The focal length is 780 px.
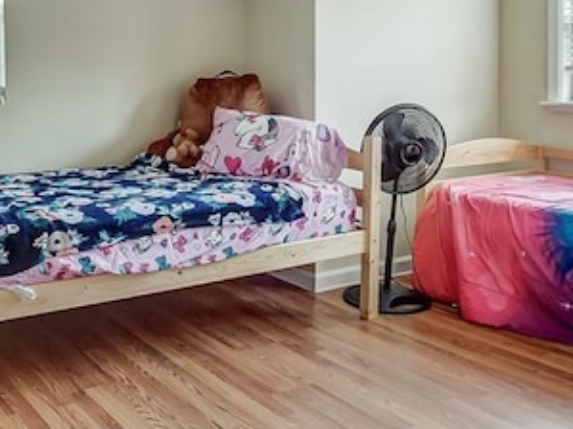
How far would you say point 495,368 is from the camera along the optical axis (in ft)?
10.7

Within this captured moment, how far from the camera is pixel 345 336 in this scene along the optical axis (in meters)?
3.58

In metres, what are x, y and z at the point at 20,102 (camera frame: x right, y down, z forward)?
(-1.35, -0.57, 3.83)

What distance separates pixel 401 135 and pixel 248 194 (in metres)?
0.94

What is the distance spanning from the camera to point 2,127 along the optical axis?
3788 mm

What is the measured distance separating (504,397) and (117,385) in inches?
56.3

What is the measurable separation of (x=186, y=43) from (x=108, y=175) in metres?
1.01

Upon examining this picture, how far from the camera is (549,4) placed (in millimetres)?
4808

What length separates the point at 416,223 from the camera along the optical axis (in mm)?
4275

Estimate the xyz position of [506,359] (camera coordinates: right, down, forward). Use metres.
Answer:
(0.90, 0.60, 3.39)

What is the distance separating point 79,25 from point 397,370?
7.74ft

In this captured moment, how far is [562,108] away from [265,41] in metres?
1.75

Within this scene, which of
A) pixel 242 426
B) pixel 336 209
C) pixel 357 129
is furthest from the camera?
pixel 357 129

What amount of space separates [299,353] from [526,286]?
43.9 inches

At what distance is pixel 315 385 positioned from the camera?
2.98 metres

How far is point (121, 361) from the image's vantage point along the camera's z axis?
3.17 metres

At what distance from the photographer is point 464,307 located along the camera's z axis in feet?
12.8

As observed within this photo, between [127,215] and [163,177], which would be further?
[163,177]

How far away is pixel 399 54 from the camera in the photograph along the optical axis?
14.9 ft

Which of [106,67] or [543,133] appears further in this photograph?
[543,133]

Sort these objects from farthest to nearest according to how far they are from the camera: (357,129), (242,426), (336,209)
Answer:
(357,129), (336,209), (242,426)

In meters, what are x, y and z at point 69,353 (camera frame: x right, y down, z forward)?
(-0.93, 0.60, 3.23)
